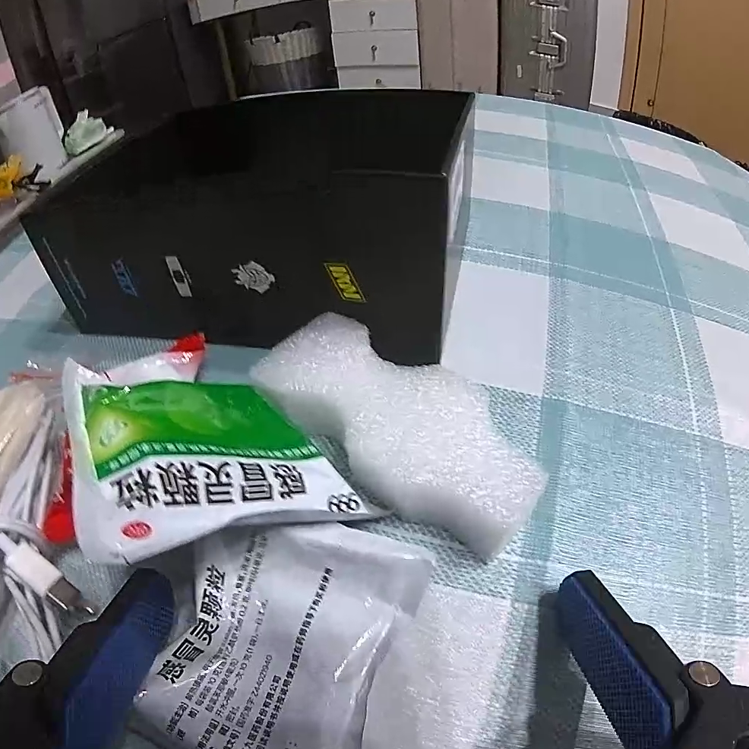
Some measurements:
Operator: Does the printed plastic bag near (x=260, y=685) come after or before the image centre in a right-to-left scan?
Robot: After
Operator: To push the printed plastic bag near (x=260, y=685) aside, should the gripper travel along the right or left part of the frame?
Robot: Left
